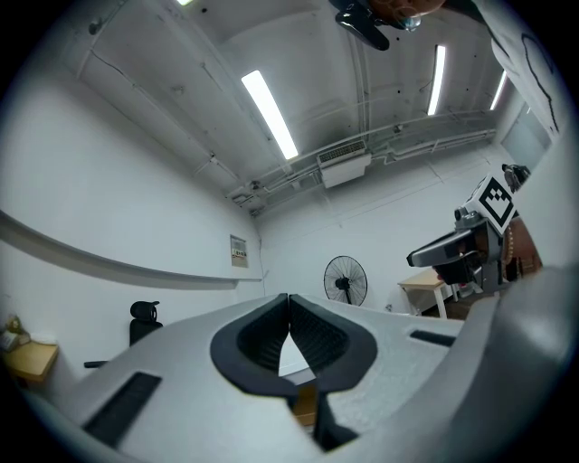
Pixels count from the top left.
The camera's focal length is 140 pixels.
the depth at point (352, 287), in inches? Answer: approximately 72.0 in
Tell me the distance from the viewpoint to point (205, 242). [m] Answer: approximately 1.714 m
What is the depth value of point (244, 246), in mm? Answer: approximately 2560 mm
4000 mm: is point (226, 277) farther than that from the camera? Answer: no
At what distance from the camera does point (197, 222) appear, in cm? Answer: approximately 168.7 cm
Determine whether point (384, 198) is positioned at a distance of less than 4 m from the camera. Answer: yes
